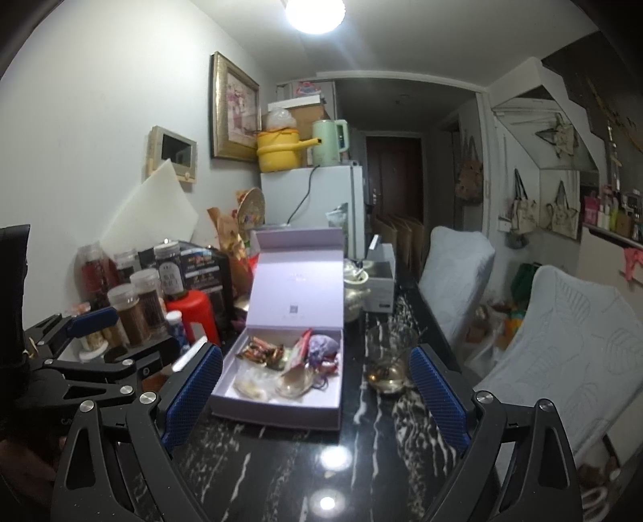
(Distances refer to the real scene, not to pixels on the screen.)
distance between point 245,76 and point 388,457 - 147.7 centimetres.
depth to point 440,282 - 85.3 centimetres.
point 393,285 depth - 65.6 centimetres.
